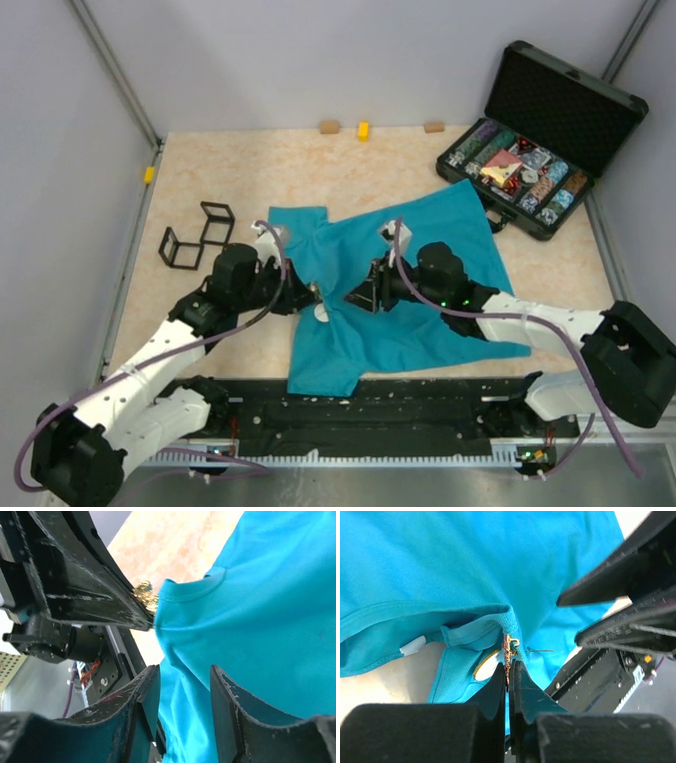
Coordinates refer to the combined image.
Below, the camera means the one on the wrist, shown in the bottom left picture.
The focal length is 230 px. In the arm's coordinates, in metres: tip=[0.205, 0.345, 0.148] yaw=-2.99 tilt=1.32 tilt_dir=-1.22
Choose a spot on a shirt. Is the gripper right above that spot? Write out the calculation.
Shirt: pixel (303, 616)
Going straight down, the gripper lands at: (256, 693)
Offset right in the picture ≈ 0.063 m
Offset up in the picture ≈ 0.066 m
Picture right, in the arm's axes = (cos(yaw), sin(yaw)) = (cos(-2.99), sin(-2.99)) = (-0.989, -0.151)
Picture up, in the arm's axes = (-sin(yaw), cos(yaw)) = (0.151, -0.989)
Move = offset right × picture right + offset up × picture up = 0.063 × (-0.989, -0.151) + 0.066 × (0.151, -0.989) = (-0.052, -0.075) m
Goal = tip + move = (0.205, 0.345) + (-0.052, -0.075) = (0.153, 0.270) m
Distance to move = √((-0.052)² + (-0.075)²) = 0.091 m
Lined up (within 0.02 m)? 0.091 ≥ 0.02, so no
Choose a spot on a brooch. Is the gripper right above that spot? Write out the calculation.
Brooch: pixel (145, 595)
Going straight down, the gripper lands at: (256, 693)
Offset right in the picture ≈ -0.027 m
Offset up in the picture ≈ 0.061 m
Picture right, in the arm's axes = (cos(yaw), sin(yaw)) = (cos(-2.99), sin(-2.99)) = (-0.989, -0.151)
Picture up, in the arm's axes = (-sin(yaw), cos(yaw)) = (0.151, -0.989)
Move = offset right × picture right + offset up × picture up = -0.027 × (-0.989, -0.151) + 0.061 × (0.151, -0.989) = (0.036, -0.056) m
Goal = tip + move = (0.205, 0.345) + (0.036, -0.056) = (0.241, 0.289) m
Distance to move = √(0.036² + (-0.056)²) = 0.067 m
Lined up (within 0.02 m)? 0.067 ≥ 0.02, so no
